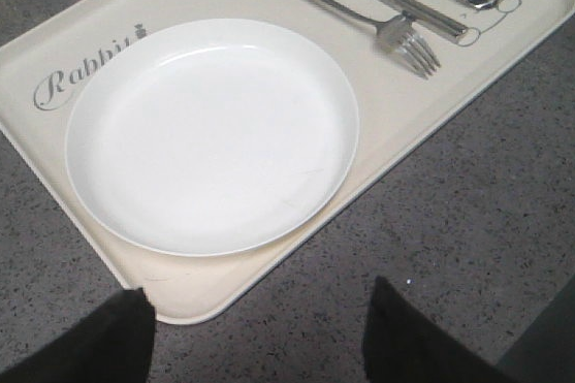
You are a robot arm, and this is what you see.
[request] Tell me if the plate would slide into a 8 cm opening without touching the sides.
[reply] No.
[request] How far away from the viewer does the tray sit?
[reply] 37.6 cm.
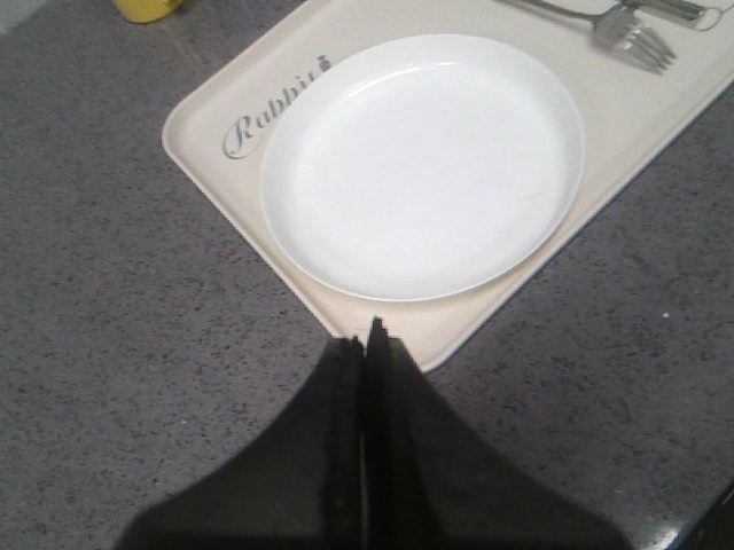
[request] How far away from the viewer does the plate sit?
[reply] 33.4 cm.
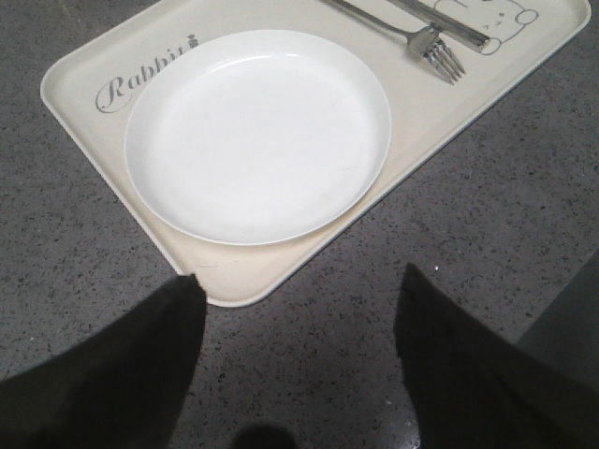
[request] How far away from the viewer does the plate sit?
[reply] 33.5 cm.
